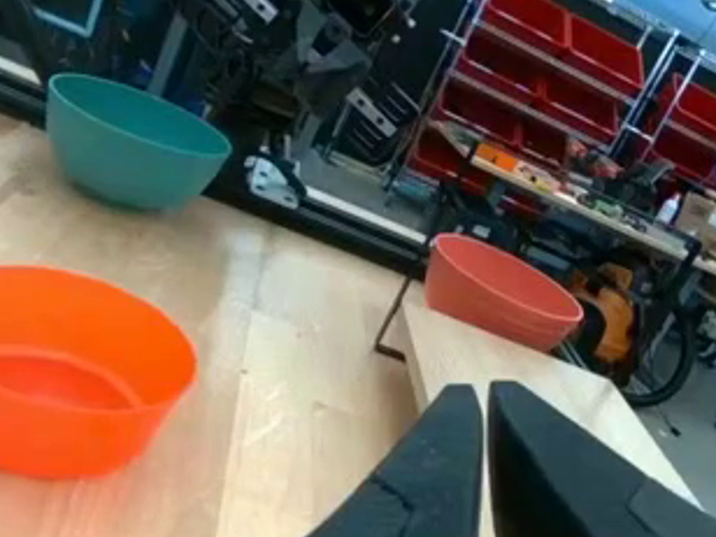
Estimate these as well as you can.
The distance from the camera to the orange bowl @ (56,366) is 393 mm.
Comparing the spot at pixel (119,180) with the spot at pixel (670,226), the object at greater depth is the spot at pixel (670,226).
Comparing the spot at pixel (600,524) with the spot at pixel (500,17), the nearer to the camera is the spot at pixel (600,524).
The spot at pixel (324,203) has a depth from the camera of 803 mm.
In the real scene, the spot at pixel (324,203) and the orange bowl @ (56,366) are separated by 443 mm, point to point.
